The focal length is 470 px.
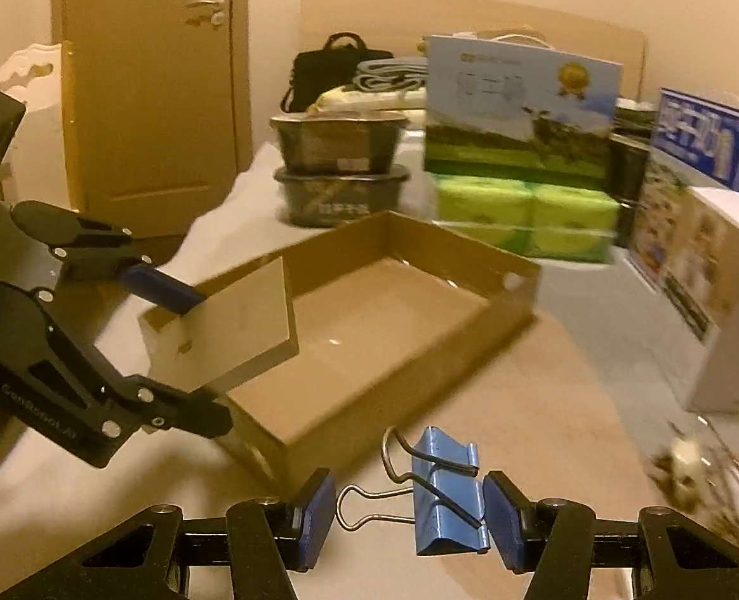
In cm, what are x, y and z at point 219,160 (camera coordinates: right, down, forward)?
(-61.4, -58.0, 183.1)

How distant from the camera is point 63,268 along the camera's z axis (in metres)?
0.19

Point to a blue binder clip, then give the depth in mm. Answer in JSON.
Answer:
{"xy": [448, 502], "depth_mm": 123}

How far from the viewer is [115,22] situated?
1519 millimetres

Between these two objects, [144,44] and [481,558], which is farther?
[144,44]

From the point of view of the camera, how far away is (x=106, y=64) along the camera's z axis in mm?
1609

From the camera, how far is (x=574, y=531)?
74 mm

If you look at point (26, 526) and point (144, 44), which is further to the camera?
point (144, 44)

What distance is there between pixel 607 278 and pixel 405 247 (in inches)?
11.10

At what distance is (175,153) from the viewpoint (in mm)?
1820

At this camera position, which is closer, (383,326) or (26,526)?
(26,526)

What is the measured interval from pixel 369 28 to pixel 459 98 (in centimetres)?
115.3

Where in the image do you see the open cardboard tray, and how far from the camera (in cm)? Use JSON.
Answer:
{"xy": [411, 308], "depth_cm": 50.8}

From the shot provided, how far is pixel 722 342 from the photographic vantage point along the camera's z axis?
1.063 feet

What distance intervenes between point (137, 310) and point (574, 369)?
1.602 ft

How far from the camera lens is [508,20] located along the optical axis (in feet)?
4.80

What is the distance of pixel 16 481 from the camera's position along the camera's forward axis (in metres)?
0.29

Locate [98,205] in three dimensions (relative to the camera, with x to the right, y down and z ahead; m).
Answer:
(-1.262, -0.477, 1.928)

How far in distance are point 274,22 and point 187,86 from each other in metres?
0.42
